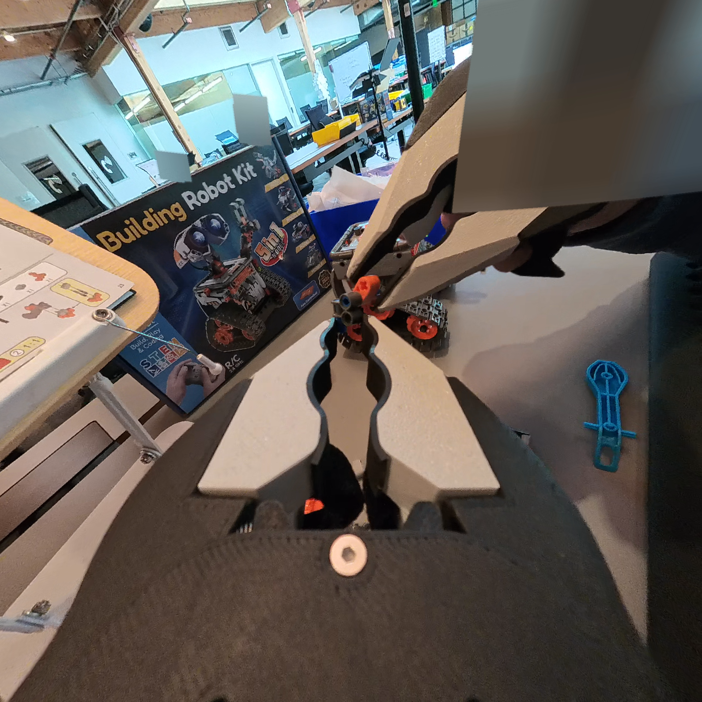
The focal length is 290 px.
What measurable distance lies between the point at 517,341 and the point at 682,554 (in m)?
0.192

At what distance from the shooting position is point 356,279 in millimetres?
142

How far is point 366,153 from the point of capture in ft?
10.242

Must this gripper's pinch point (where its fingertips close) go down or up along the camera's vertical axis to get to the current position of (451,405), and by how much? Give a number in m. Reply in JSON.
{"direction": "down", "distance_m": 0.031}

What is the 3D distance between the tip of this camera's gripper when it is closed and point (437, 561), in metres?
0.116

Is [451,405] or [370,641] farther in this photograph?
[451,405]

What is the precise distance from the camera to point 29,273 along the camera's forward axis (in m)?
0.220

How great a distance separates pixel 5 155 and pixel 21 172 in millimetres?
238

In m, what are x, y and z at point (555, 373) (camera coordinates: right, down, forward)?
(0.185, 0.020, 0.266)

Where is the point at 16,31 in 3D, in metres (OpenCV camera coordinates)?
(-4.695, -4.490, 4.136)

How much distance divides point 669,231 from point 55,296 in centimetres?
42.8

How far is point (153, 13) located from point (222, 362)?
25.728ft

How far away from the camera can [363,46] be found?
3739mm

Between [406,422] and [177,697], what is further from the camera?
[406,422]

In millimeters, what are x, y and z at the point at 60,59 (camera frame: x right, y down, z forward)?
(-4805, -4829, 4878)

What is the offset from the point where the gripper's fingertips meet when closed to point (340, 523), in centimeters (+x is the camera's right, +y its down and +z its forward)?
(-0.8, 14.9, 7.6)

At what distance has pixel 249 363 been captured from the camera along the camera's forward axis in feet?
1.404

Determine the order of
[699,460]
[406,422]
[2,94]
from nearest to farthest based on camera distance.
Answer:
1. [406,422]
2. [699,460]
3. [2,94]

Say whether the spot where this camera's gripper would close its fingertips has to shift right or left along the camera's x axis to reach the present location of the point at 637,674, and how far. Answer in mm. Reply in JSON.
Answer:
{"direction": "right", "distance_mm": 39}

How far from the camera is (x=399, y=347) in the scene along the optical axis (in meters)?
0.109

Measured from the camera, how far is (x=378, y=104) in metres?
2.673

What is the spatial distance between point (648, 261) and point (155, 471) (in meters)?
0.477

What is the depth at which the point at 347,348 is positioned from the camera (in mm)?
371

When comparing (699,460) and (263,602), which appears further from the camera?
(699,460)

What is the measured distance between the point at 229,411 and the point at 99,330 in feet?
0.641

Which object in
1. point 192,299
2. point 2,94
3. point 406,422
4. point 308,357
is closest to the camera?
point 406,422

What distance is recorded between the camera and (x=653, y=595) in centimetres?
14.9
